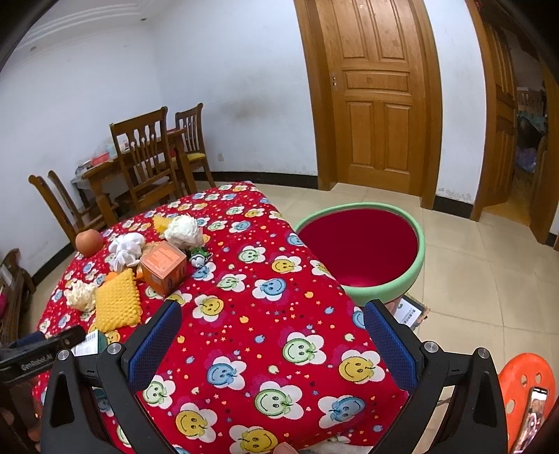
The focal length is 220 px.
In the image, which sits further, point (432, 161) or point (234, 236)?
point (432, 161)

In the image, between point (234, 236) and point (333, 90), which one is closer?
point (234, 236)

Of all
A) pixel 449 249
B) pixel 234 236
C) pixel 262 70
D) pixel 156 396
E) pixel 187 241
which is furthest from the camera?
pixel 262 70

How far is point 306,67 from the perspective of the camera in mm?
1223

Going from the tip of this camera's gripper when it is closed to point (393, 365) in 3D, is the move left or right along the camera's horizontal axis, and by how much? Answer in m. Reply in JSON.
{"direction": "right", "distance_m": 0.048}

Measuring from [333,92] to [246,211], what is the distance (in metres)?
1.61

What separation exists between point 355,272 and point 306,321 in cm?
37.1

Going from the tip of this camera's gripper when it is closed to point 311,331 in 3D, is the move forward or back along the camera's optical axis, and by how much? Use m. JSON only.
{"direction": "forward", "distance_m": 0.060}

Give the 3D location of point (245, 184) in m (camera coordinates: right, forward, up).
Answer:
(-0.076, 0.549, 0.141)

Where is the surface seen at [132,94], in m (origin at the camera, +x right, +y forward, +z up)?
(-1.752, 1.772, 1.787)

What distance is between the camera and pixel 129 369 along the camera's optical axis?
0.05m

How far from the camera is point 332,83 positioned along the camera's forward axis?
4.517 ft

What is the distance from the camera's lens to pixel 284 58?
49.49 inches

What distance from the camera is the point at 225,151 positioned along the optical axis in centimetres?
212.9

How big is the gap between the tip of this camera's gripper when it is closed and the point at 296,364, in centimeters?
8.1

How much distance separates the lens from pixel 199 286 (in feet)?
0.86

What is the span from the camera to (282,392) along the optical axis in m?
0.14

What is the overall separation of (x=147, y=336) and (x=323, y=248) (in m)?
0.44

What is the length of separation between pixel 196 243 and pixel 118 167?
3.909 feet

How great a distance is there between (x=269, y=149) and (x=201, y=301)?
6.067ft

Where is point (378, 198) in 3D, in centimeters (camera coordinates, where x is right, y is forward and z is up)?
(82.1, 156.1, 32.0)

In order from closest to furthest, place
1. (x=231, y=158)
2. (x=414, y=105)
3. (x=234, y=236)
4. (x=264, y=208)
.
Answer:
(x=234, y=236), (x=264, y=208), (x=414, y=105), (x=231, y=158)

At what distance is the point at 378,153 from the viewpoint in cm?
153.1

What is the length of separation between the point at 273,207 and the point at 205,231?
13.9 cm

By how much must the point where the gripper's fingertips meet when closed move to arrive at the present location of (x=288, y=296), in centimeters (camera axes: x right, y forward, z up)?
(1.4, 10.0, -2.6)

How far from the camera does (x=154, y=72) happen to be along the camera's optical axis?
6.122ft

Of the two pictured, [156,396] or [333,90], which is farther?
[333,90]
